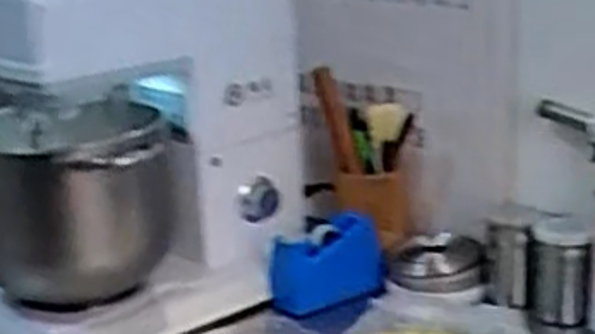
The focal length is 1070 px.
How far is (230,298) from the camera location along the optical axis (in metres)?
1.224

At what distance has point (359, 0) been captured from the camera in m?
1.318

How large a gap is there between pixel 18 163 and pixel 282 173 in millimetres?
351

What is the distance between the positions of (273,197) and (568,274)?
13.39 inches

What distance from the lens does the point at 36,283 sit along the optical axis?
44.66 inches

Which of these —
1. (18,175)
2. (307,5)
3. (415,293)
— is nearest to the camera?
(18,175)

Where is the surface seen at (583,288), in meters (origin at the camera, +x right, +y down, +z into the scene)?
(0.310, 0.132, 1.152)

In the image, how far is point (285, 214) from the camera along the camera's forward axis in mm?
1347

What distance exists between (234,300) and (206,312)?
0.034 m

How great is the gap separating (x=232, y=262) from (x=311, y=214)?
0.512 feet

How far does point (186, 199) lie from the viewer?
1.201 m

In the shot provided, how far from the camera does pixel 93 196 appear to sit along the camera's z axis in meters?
1.078

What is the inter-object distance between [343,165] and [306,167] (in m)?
0.048

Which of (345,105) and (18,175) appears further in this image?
(345,105)

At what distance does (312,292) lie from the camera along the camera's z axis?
4.075ft

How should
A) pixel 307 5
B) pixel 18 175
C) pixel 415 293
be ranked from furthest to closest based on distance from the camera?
pixel 307 5
pixel 415 293
pixel 18 175

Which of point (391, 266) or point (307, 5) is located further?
point (307, 5)

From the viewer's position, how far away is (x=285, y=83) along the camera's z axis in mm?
1260

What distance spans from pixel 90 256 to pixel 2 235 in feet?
0.325

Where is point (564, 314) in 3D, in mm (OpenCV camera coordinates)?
(296, 163, 1177)

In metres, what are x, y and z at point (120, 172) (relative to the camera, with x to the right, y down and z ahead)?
(-0.171, 0.005, 1.044)

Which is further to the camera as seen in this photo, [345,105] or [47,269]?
[345,105]

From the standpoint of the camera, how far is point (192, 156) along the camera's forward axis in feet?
3.965
